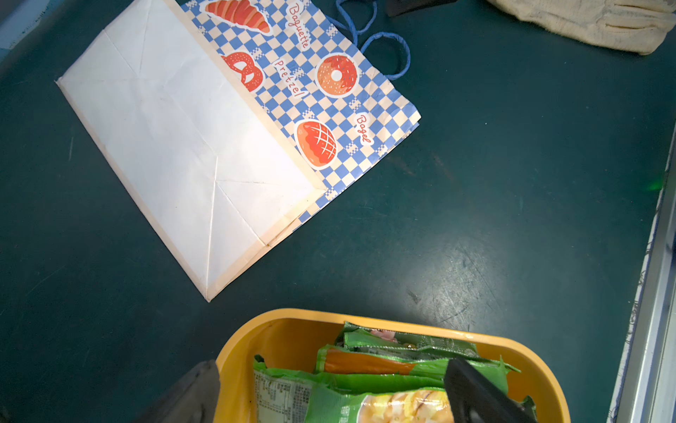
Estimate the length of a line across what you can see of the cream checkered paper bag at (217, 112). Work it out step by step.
Real size ~ 27.1 cm
Opposite edges: (126, 188), (328, 22)
Apparent size = sqrt((328 - 126)**2 + (188 - 22)**2) = 261 px
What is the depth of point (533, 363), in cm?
17.0
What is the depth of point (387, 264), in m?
0.237
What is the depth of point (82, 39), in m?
0.258
